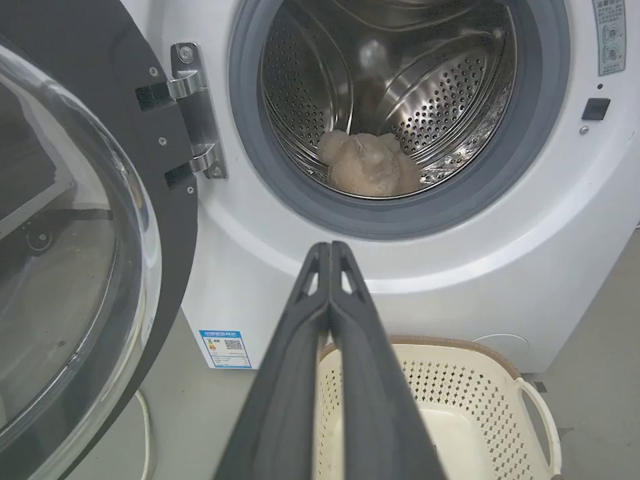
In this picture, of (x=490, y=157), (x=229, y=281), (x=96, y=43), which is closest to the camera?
(x=96, y=43)

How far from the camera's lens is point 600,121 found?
30.9cm

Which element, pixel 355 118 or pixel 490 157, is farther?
pixel 355 118

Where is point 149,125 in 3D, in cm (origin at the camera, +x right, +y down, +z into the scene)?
(-14.7, -9.8, 28.2)

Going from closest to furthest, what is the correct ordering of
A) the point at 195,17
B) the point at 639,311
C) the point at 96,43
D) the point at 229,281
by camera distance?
the point at 96,43, the point at 195,17, the point at 229,281, the point at 639,311

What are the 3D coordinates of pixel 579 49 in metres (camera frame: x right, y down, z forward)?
(0.243, -0.179, 0.277)

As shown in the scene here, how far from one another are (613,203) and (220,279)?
50.1 cm

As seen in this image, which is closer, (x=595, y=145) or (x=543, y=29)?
(x=543, y=29)

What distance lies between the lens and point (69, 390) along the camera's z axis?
0.263m

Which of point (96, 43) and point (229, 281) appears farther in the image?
point (229, 281)

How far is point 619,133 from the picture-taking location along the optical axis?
1.010 ft

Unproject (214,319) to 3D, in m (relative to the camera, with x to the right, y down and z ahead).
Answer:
(-0.166, 0.125, 0.522)

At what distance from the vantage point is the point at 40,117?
0.183m

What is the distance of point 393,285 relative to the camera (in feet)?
1.506

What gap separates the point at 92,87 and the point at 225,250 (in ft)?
0.781

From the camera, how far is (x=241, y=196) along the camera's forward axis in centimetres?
40.7

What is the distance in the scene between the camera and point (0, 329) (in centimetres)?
25.5

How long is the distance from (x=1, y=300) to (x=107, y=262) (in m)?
0.075

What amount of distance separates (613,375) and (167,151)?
809 millimetres

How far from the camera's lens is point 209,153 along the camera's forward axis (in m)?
0.359

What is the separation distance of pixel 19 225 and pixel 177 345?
51.6 cm

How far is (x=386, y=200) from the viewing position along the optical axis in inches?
19.00

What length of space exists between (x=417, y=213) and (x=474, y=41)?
42.0 cm
